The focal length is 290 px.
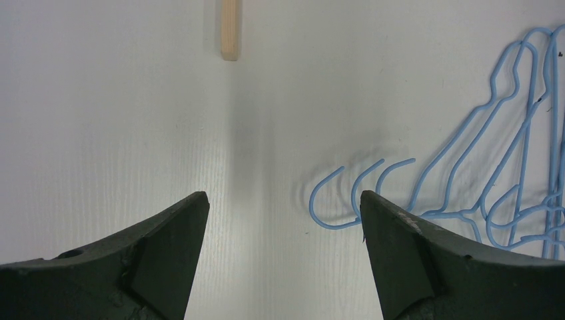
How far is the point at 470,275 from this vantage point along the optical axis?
0.200 ft

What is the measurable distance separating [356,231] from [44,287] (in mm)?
261

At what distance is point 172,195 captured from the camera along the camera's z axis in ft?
0.859

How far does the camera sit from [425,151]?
0.285m

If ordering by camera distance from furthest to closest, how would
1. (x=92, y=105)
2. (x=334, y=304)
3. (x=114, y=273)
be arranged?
1. (x=334, y=304)
2. (x=92, y=105)
3. (x=114, y=273)

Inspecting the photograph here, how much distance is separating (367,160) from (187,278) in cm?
20.6

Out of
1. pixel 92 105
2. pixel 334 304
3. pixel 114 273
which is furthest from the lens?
pixel 334 304

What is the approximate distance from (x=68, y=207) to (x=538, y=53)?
1.568 ft

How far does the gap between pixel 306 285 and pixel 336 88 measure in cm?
19.2

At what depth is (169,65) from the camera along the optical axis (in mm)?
256

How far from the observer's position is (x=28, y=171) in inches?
9.77

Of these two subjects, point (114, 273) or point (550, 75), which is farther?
point (550, 75)

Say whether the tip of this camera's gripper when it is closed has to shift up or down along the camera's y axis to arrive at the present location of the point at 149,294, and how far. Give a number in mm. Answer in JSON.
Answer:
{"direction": "down", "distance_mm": 21}

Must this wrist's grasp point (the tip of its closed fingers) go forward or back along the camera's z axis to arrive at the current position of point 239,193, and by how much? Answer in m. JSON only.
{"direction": "forward", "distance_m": 0.119}

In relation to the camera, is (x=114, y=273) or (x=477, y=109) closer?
(x=114, y=273)

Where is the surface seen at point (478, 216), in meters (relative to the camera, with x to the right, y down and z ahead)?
(0.198, 0.057, 0.294)

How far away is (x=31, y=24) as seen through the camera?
0.243 m

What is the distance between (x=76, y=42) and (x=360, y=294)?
0.350 metres

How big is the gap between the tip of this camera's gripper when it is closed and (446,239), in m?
0.081

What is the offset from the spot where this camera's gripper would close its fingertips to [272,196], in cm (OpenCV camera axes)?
(-1.1, 1.5, 12.2)

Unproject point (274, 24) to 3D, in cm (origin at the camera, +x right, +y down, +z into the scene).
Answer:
(-1.2, -12.6, 26.4)

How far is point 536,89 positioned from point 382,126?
0.559 feet

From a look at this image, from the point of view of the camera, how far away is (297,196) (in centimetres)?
27.4

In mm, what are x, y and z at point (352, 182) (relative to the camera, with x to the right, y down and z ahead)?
(63, 21, 278)

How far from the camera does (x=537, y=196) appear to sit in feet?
0.984

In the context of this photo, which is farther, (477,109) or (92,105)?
(477,109)

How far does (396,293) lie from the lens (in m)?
0.102
